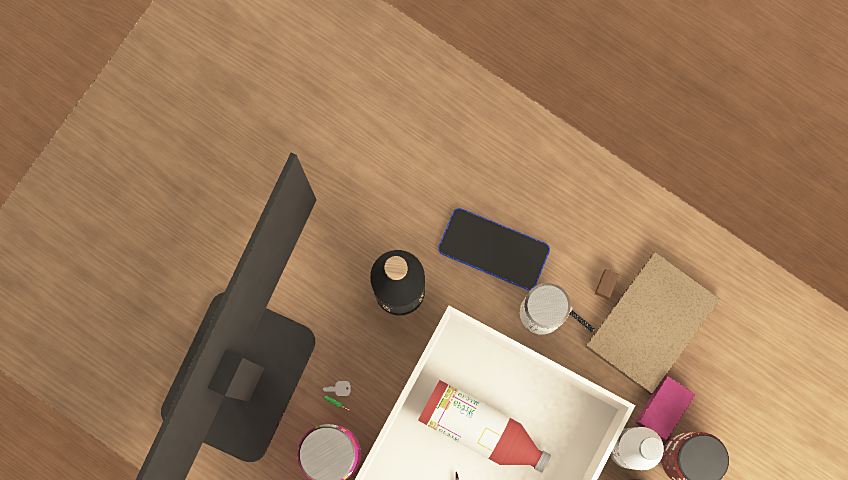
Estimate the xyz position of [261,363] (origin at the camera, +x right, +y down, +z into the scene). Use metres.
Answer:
(-0.243, 0.185, 2.253)

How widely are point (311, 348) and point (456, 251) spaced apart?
0.861 ft

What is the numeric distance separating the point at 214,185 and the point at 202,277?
142 millimetres

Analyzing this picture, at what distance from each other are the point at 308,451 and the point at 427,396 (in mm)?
233

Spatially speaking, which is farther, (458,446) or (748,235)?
(748,235)

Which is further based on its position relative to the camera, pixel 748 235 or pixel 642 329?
pixel 748 235

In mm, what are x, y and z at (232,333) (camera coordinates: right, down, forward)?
(-253, 124, 1992)

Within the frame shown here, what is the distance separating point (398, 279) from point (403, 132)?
38.7cm

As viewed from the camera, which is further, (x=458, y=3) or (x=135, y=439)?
(x=458, y=3)

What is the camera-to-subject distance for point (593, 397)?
2253 mm

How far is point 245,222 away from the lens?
2.292 meters

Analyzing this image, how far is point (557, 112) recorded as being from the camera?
9.627 ft

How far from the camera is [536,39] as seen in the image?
295.4 cm

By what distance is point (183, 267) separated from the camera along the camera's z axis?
7.490 ft

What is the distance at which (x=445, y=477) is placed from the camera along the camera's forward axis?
2237 mm

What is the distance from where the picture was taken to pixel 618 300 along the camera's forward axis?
7.455ft

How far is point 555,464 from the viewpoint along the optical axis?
2.240 metres
